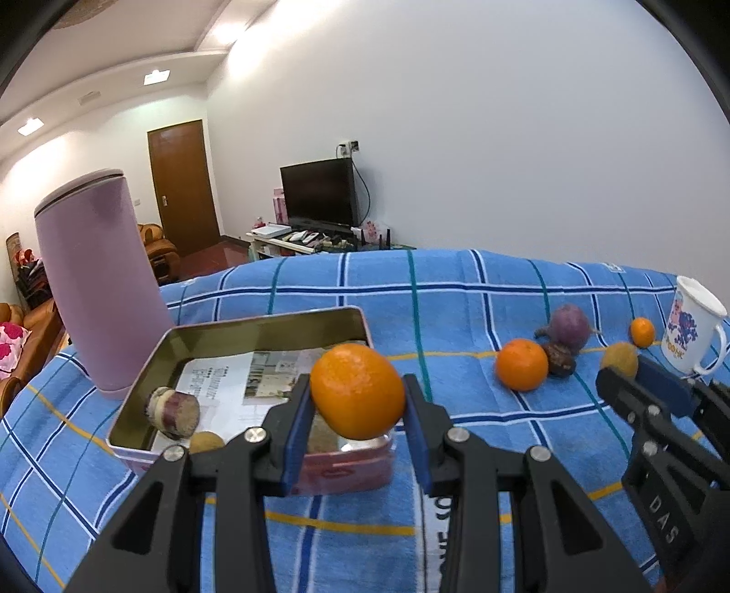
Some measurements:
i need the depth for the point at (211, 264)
308.5 cm

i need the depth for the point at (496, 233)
119.4 cm

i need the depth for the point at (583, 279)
26.5 cm

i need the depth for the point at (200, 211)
354.4 cm

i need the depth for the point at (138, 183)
268.4 cm

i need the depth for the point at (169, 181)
303.4 cm

